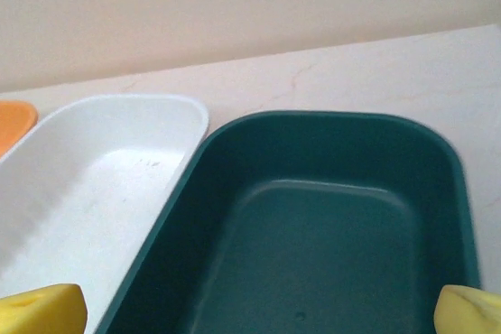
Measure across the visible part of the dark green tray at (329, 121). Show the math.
Physical size ≈ 16.5 cm
Edges: (139, 252), (477, 252)
Size in pixels = 477 - 139 = 338 px
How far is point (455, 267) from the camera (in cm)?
16.6
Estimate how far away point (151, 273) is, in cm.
19.4
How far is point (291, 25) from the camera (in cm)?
44.3
